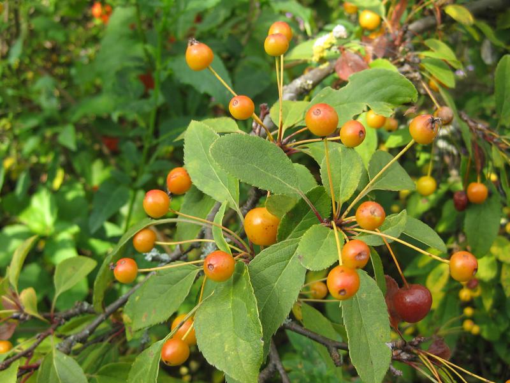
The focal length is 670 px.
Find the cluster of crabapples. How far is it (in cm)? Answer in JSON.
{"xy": [270, 223], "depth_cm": 21.1}
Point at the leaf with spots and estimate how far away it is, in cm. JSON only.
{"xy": [159, 297], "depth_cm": 22.6}
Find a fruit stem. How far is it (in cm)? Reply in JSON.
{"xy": [403, 242], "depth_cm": 19.7}
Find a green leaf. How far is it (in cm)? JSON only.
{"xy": [276, 283], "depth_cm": 20.0}
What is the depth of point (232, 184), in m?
0.23
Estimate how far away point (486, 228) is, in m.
0.30
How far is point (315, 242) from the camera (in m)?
0.20
